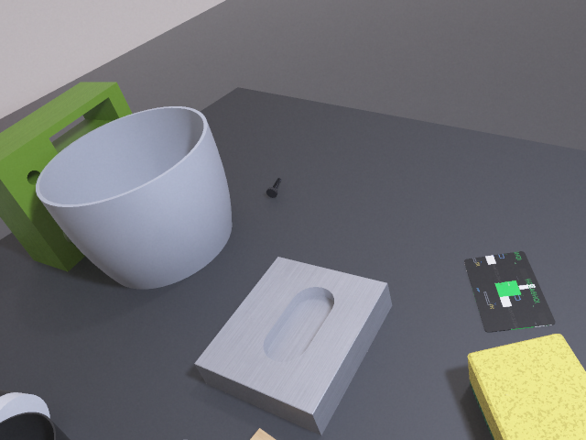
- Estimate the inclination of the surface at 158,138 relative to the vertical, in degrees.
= 3
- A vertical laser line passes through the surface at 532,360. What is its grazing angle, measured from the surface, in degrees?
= 90
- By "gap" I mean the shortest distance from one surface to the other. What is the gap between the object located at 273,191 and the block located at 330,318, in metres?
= 0.144
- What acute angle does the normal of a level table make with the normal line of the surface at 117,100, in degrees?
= 90
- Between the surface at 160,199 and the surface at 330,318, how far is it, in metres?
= 0.198
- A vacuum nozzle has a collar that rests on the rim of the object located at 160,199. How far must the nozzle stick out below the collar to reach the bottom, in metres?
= 0.129
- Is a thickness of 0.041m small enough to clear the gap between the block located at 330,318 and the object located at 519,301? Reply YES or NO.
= YES.
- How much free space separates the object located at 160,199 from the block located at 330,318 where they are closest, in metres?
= 0.089
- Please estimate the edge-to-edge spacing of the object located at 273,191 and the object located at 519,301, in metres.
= 0.250
